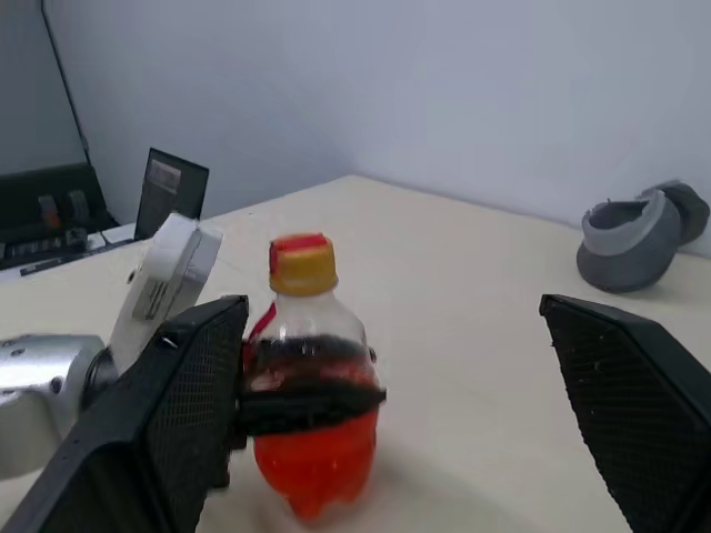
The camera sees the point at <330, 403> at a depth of 19.5 centimeters.
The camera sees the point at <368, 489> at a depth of 27.0 centimeters.
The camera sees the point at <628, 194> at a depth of 52.7 centimeters.
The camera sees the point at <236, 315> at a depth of 9.4 centimeters.
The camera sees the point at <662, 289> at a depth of 44.0 centimeters.
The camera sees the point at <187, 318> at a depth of 8.1 centimeters.
